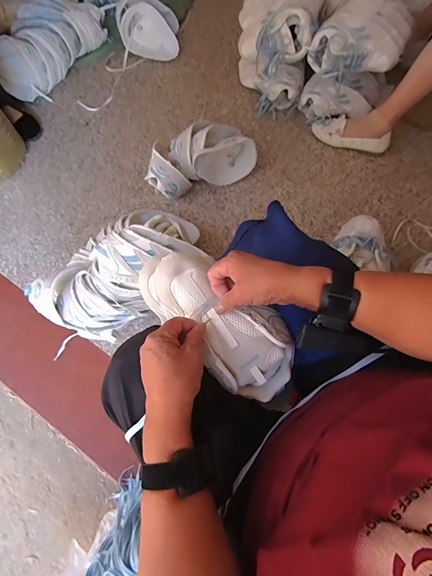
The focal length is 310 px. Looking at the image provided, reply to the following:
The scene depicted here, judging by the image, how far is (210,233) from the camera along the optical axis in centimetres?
94.7

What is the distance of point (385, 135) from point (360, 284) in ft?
2.805

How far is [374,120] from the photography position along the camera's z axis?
961 millimetres

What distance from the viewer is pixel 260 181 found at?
3.295ft

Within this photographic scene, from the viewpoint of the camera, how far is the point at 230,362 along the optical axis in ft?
1.290

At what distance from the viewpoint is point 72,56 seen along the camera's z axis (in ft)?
3.630

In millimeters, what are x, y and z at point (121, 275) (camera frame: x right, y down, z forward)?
(-193, -24, 639)

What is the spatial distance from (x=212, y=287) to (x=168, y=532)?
254 millimetres

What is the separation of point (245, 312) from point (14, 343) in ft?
2.449

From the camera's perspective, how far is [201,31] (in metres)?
1.215

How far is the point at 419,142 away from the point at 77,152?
1.110 metres

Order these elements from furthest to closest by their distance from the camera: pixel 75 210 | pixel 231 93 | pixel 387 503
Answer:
1. pixel 231 93
2. pixel 75 210
3. pixel 387 503

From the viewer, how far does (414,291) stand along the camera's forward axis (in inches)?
11.64

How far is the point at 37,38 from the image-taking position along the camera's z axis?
1025mm

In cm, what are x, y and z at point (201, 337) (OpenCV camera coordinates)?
(-1.7, 5.7, 36.4)

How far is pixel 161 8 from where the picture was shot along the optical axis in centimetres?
111.5

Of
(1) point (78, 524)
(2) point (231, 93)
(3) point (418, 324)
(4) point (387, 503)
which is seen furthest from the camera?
(2) point (231, 93)

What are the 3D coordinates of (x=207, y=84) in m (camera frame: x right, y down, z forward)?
(-0.030, -0.724, 1.142)

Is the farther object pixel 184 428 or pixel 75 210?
pixel 75 210

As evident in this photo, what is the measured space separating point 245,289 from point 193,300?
8.2cm

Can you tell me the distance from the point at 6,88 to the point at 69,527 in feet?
4.438

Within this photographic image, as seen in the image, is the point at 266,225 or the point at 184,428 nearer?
the point at 184,428

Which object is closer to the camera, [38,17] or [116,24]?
[38,17]
